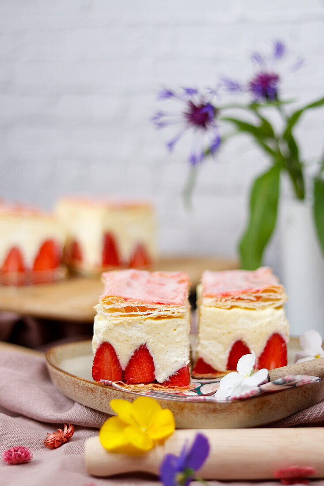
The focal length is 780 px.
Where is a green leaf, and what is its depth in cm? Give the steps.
Location: (260, 218)
Edge pixels: (247, 269), (274, 166)
Apparent span = sqrt((274 - 247)^2 + (269 - 166)^2) = 106 px
Real span ≈ 9.6 cm
Depth = focal length * real span / apparent span = 780 * 9.6 / 106 = 70.6 cm
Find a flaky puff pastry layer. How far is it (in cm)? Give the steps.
Location: (241, 289)
Edge pixels: (197, 288), (284, 291)
Apparent span = sqrt((284 - 197)^2 + (291 - 288)^2) = 87 px
Real span ≈ 5.8 cm
Depth = focal length * real span / apparent span = 780 * 5.8 / 87 = 52.0 cm
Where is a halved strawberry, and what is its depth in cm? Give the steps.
Location: (106, 364)
Edge pixels: (102, 343), (110, 381)
Apparent span = sqrt((110 - 102)^2 + (381 - 343)^2) = 39 px
Real span ≈ 2.5 cm
Depth = focal length * real span / apparent span = 780 * 2.5 / 39 = 50.0 cm
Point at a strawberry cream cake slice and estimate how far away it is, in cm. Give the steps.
Location: (143, 328)
Edge pixels: (140, 383), (145, 270)
Apparent span = sqrt((145 - 140)^2 + (383 - 270)^2) = 113 px
Real span ≈ 7.2 cm
Depth = focal length * real span / apparent span = 780 * 7.2 / 113 = 49.7 cm
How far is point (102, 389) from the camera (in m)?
0.46
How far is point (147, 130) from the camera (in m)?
1.05
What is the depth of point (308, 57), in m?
0.93
